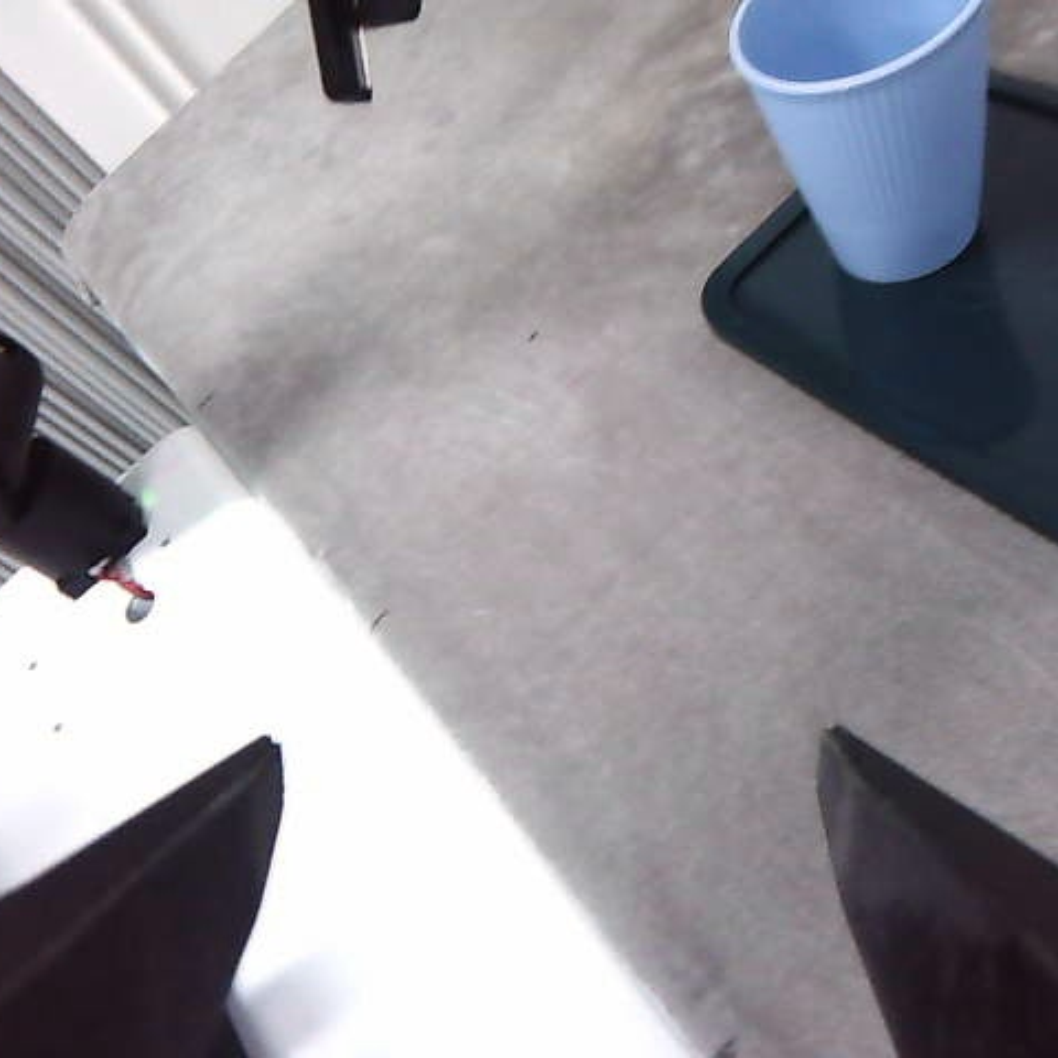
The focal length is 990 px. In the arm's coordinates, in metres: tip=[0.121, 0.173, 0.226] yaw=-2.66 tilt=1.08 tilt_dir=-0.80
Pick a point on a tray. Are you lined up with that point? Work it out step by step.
Tray: pixel (1028, 369)
Going straight down, the gripper lands at: (901, 1041)
Gap right in the image ≈ 0.088 m
Gap up in the image ≈ 0.206 m
Image right, in the arm's axes = (cos(yaw), sin(yaw)) = (cos(-2.66), sin(-2.66)) = (-0.886, -0.463)
Image up, in the arm's axes = (-sin(yaw), cos(yaw)) = (0.463, -0.886)
Move = gap right × image right + gap up × image up = 0.088 × (-0.886, -0.463) + 0.206 × (0.463, -0.886) = (0.017, -0.223) m
New position = tip + move = (0.121, 0.173) + (0.017, -0.223) = (0.138, -0.050) m
Length of the move = √(0.017² + (-0.223)²) = 0.224 m
Lined up (within 0.02 m)? 0.224 ≥ 0.02, so no
